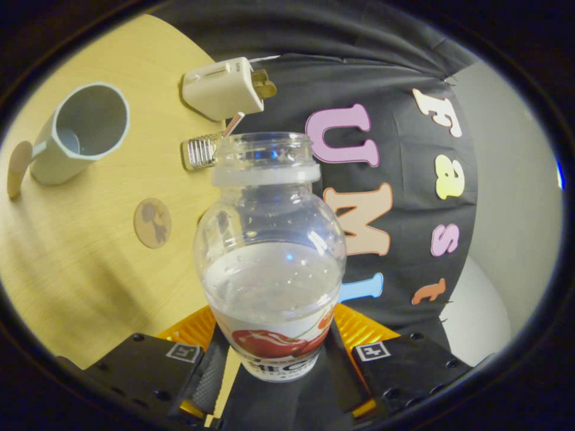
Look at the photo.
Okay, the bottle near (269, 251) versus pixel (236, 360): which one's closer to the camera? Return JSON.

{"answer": "bottle near (269, 251)"}

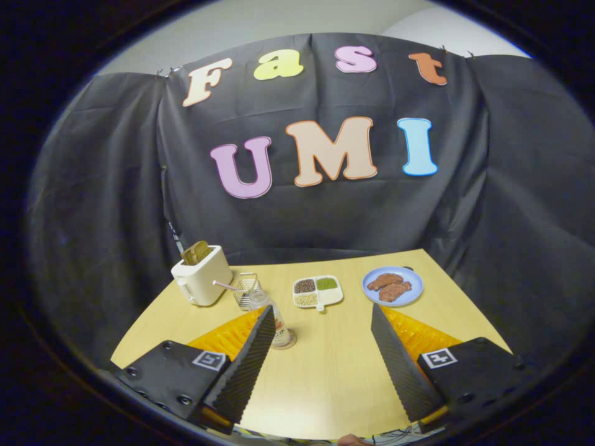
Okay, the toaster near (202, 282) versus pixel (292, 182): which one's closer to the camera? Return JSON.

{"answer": "toaster near (202, 282)"}

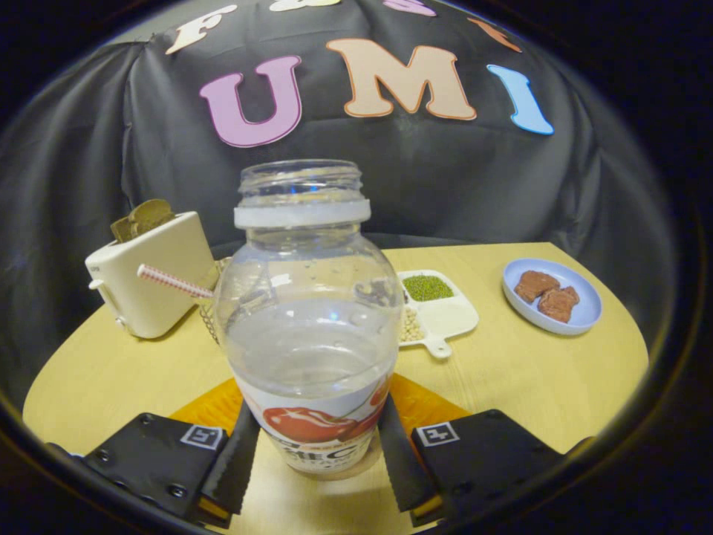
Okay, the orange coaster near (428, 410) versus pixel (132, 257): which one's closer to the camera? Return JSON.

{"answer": "orange coaster near (428, 410)"}

